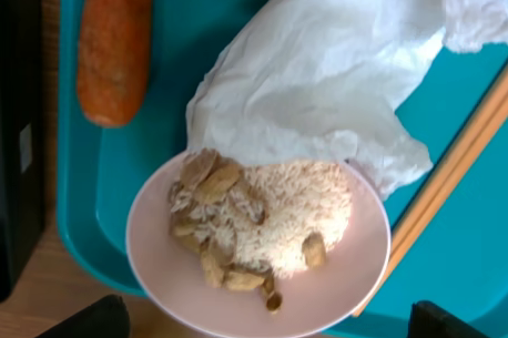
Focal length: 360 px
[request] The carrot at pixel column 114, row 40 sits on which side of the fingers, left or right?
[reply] Left.
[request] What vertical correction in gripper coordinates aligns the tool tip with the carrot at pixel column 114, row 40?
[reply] 62 mm up.
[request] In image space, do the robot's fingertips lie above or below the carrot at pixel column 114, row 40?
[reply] Below.
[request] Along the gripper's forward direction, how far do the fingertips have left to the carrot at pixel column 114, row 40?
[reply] Around 79 mm.
